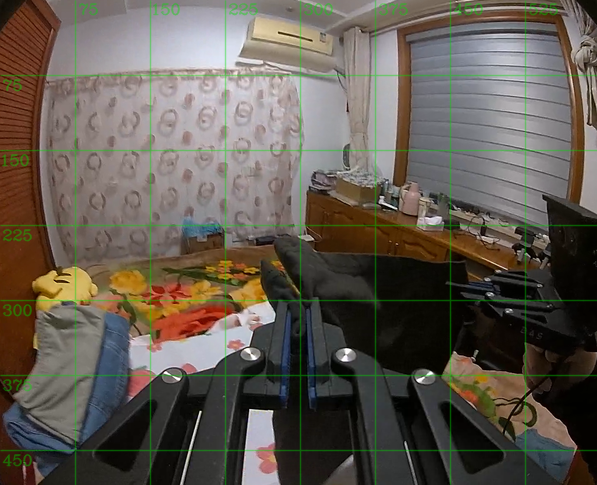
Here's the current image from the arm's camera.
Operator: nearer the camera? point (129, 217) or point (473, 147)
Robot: The nearer one is point (473, 147).
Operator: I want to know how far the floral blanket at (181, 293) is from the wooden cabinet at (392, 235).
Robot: My estimate is 1.22 meters.
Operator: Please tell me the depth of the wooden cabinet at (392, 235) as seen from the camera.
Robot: Approximately 1.50 meters.
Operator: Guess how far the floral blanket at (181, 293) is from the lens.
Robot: About 1.02 meters from the camera.
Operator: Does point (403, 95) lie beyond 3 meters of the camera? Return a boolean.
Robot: False
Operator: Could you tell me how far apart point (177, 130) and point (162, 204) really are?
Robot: Around 0.56 meters.
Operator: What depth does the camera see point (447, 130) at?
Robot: 1.43 meters from the camera.
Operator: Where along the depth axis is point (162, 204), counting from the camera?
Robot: 1.72 meters or so.
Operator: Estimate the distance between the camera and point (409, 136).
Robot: About 1.72 meters.
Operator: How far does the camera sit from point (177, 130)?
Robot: It's about 1.59 meters away.
